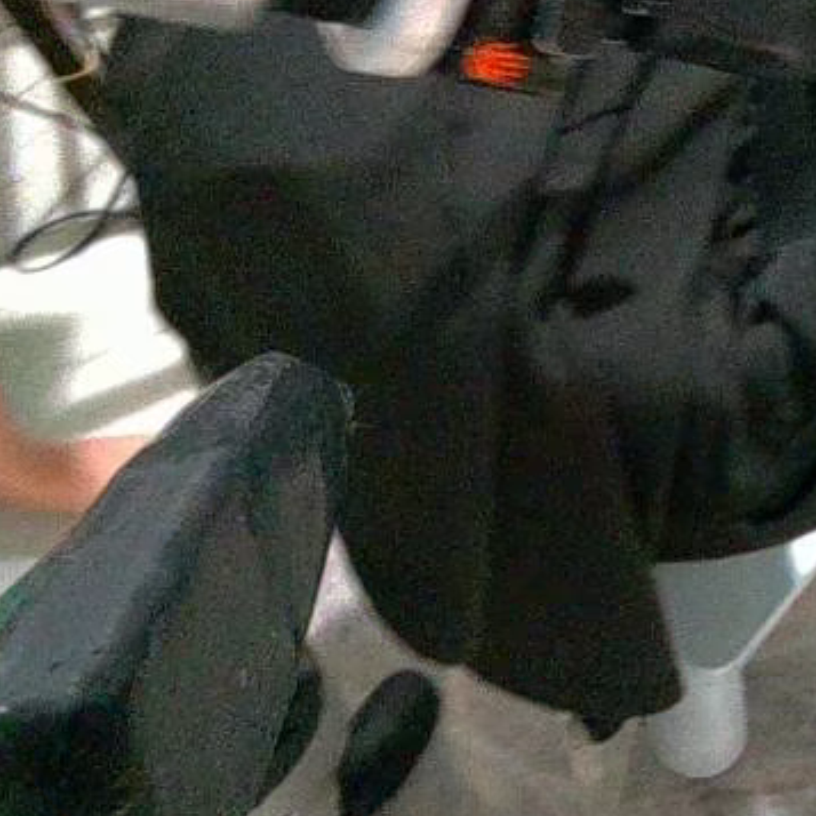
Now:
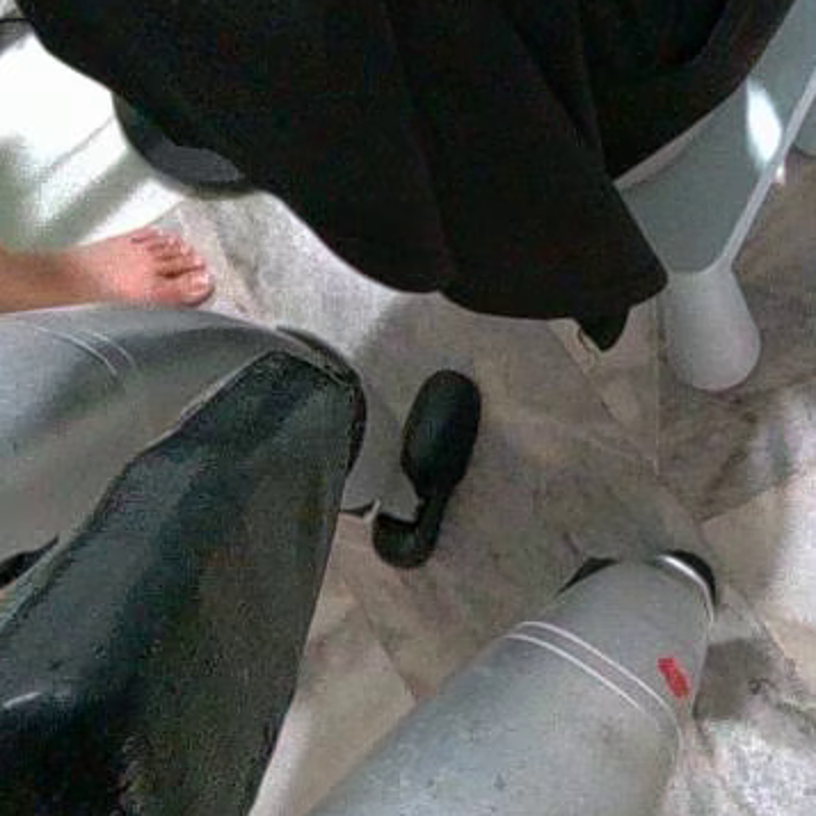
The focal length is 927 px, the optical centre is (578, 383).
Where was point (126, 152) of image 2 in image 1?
[179, 359]
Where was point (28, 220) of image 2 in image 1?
[56, 395]
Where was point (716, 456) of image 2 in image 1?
out of view
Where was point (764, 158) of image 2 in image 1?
[801, 573]
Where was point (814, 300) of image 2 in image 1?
[811, 705]
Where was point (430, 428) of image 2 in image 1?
[378, 729]
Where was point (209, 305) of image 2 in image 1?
hidden
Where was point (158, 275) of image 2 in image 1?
hidden
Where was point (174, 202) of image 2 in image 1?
hidden
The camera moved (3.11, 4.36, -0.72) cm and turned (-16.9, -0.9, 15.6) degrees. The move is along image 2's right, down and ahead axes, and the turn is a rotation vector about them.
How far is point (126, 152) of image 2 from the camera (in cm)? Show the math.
Same point in image 1: (179, 359)
Lens distortion: small
Without the rotation = (179, 359) rotated by (16.9, 0.9, -15.6) degrees = (153, 193)
Shift in y = 193 − 152 = 41 px
Pixels from centre = 193 − 383 = -190 px
Depth = (focal length × move down − pixels from centre × move ahead) / shift = (927 × 4.36 − (-190) × (-0.72)) / 41 = (4041.72 − 136.8) / 41 = 3904.92 / 41 = 95.2 cm
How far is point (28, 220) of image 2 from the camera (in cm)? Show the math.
Same point in image 1: (56, 395)
Lens distortion: small
Without the rotation = (56, 395) rotated by (16.9, 0.9, -15.6) degrees = (51, 262)
Shift in y = 262 − 220 = 42 px
Pixels from centre = 262 − 383 = -121 px
Depth = (focal length × move down − pixels from centre × move ahead) / shift = (927 × 4.36 − (-121) × (-0.72)) / 42 = (4041.72 − 87.12) / 42 = 3954.6 / 42 = 94.2 cm
